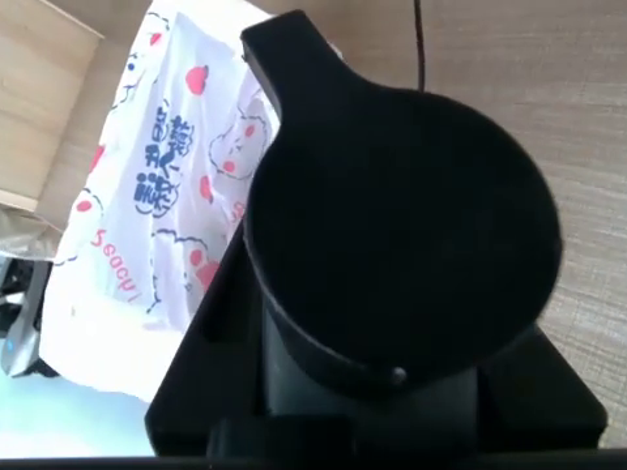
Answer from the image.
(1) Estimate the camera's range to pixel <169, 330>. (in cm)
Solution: About 40.3 cm
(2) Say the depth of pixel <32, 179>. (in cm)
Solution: About 72.3 cm
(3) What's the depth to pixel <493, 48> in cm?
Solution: About 32.3 cm
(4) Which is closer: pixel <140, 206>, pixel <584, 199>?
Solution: Pixel <584, 199>
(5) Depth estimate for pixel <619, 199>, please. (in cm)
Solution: About 25.3 cm
